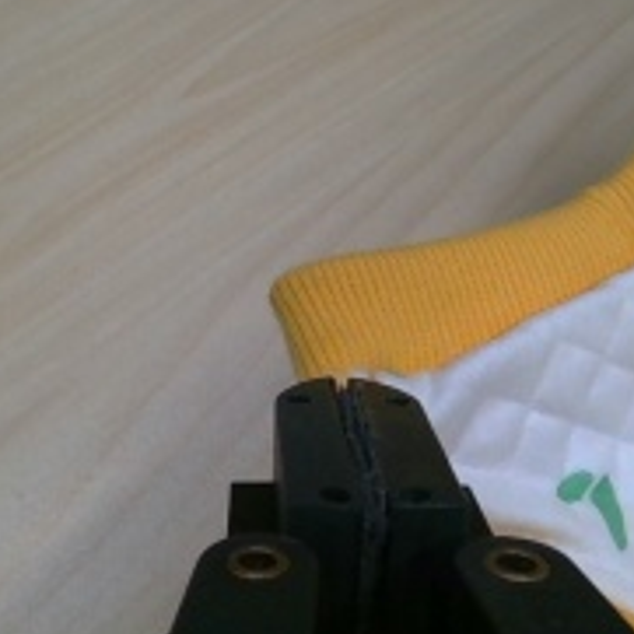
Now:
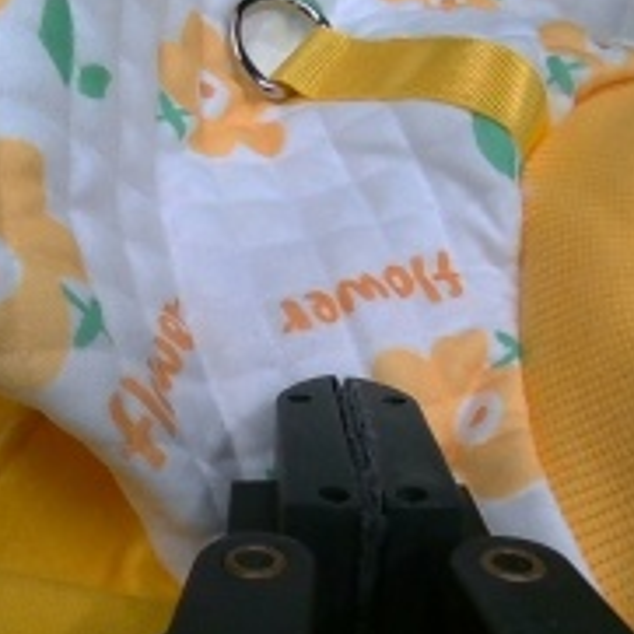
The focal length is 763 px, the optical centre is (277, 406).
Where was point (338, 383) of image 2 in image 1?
moved
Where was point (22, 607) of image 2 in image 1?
out of view
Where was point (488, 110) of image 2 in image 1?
out of view
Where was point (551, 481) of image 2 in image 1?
out of view
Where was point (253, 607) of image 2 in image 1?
on the gripper
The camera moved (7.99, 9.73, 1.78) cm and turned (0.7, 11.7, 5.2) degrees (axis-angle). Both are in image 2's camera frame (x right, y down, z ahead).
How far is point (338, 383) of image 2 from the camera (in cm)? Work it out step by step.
In image 1: it moved, so can't triangulate
Depth ≈ 10.3 cm
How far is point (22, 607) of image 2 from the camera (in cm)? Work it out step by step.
In image 1: out of view, so can't triangulate
Depth ≈ 8.9 cm
